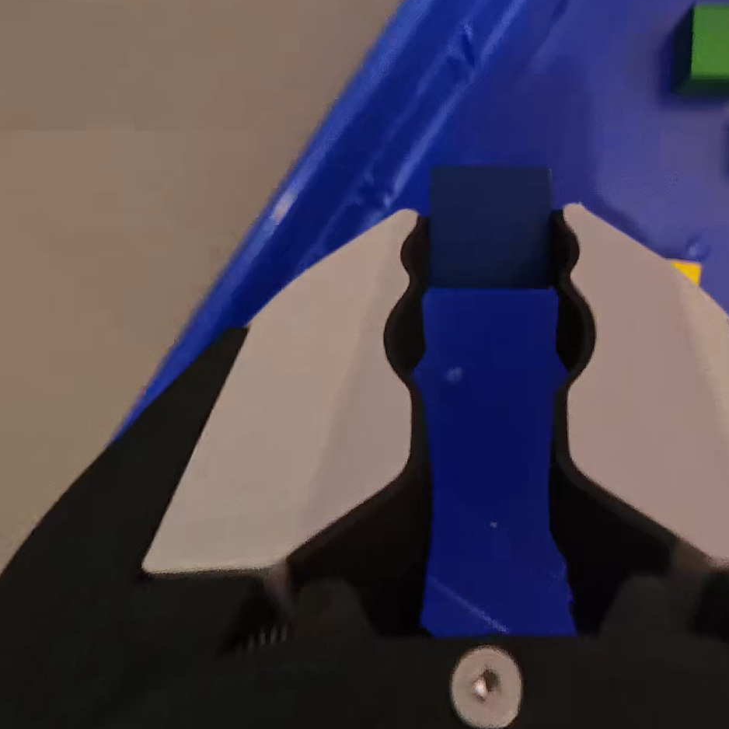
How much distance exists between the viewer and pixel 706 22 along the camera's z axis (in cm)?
17.1

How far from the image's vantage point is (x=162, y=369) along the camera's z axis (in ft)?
0.496

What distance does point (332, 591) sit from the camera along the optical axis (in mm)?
67

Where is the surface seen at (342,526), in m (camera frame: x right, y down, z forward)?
(-0.001, 0.016, 0.073)

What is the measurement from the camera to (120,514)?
7.9cm

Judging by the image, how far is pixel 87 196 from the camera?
26.5 cm

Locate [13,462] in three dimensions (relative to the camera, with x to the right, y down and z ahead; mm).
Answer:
(-130, 33, 291)

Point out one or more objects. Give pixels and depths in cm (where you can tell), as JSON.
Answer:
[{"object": "yellow cube", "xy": [688, 272]}, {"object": "green cube", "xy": [723, 41], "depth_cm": 17.1}, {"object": "dark blue cube", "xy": [487, 238], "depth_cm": 12.1}]

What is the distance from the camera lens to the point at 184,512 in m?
0.078

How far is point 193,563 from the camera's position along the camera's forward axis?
0.073 meters

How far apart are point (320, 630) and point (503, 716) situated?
18 millimetres

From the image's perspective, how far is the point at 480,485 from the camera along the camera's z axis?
0.799 feet
